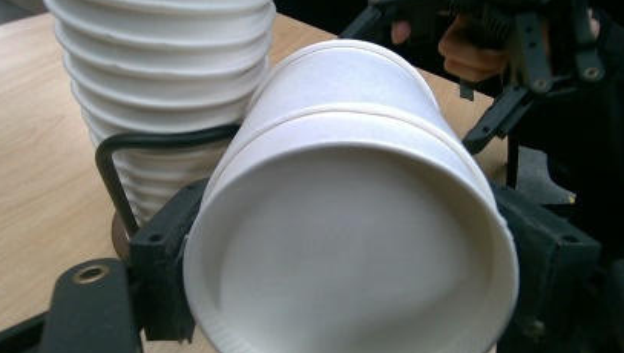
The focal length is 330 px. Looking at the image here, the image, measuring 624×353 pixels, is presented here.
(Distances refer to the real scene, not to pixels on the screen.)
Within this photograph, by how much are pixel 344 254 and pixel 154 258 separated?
0.039m

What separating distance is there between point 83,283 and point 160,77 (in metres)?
0.081

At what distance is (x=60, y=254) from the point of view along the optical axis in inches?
8.49

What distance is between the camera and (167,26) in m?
0.110

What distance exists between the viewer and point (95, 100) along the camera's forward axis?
130 millimetres

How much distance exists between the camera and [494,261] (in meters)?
0.069

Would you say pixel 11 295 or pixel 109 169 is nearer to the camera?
pixel 109 169

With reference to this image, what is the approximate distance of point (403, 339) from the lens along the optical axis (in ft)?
0.254

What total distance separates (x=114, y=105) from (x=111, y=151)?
19 millimetres

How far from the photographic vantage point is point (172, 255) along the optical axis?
0.228 ft

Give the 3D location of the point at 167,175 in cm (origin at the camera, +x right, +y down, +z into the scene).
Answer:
(-6.7, 0.0, 15.3)

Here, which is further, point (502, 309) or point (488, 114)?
point (488, 114)

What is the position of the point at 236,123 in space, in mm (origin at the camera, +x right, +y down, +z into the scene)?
(-34, -24, 150)

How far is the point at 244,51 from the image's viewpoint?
0.433 feet

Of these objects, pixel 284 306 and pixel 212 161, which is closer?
pixel 284 306

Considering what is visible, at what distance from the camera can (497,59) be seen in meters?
0.219

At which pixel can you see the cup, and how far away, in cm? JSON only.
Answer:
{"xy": [350, 247], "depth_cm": 6.9}

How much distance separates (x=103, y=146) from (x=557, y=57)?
0.723ft
